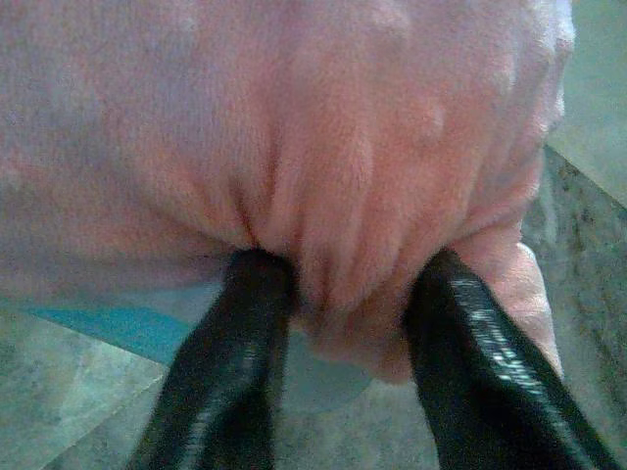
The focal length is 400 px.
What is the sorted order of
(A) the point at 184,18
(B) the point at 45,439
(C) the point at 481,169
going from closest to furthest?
(A) the point at 184,18
(C) the point at 481,169
(B) the point at 45,439

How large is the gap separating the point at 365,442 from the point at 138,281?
38.4cm

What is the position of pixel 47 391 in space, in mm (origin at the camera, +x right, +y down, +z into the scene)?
(-253, 147, 373)

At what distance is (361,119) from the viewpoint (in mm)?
68

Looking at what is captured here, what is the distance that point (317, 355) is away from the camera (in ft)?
0.33

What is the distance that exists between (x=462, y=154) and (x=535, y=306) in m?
0.06

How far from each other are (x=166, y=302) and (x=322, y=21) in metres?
0.08

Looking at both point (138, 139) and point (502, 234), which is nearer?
point (138, 139)

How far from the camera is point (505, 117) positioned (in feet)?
0.26

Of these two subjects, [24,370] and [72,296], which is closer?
[72,296]

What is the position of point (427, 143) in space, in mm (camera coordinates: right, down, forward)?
(20, -16, 73)

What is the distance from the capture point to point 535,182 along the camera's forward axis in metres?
0.10

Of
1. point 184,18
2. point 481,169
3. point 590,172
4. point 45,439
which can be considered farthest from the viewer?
point 590,172

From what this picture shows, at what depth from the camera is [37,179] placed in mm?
73

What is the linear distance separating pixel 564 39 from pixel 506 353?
0.07m

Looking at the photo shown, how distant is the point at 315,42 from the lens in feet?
0.21

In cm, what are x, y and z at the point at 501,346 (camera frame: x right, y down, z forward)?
(2.9, 1.8, 6.3)

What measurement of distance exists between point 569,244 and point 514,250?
18.16 inches

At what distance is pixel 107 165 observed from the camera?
7.0 centimetres

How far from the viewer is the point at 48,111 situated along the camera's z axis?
0.07m

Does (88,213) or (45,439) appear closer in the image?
(88,213)

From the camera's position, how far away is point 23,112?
6.7 centimetres

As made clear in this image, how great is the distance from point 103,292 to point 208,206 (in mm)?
44
